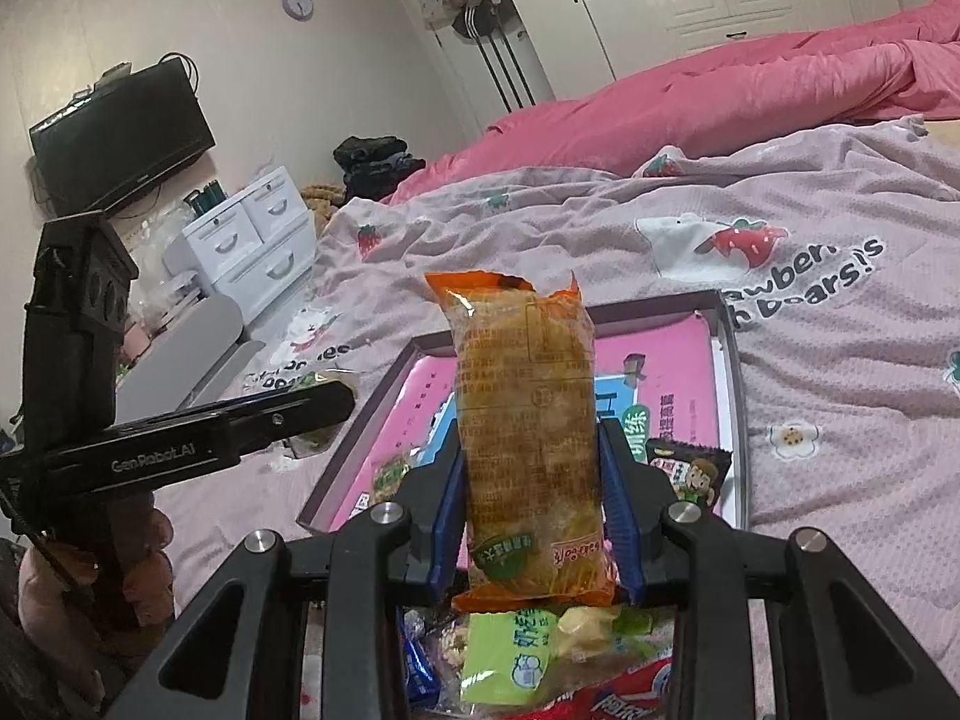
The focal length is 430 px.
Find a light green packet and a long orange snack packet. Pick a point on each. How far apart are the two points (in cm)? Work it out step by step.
Light green packet: pixel (522, 657), depth: about 15.3 cm
Long orange snack packet: pixel (525, 412), depth: about 10.5 cm
Gap in the image plane: about 13.3 cm
Depth gap = 15.3 - 10.5 = 4.8 cm
Straight-line distance = sqrt(gap in the image plane^2 + depth gap^2) = sqrt(13.3^2 + 4.8^2) = 14.1 cm
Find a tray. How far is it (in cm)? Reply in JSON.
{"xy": [736, 377], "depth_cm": 25.0}
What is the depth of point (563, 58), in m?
2.279
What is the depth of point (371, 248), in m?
0.750
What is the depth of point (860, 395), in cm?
20.8
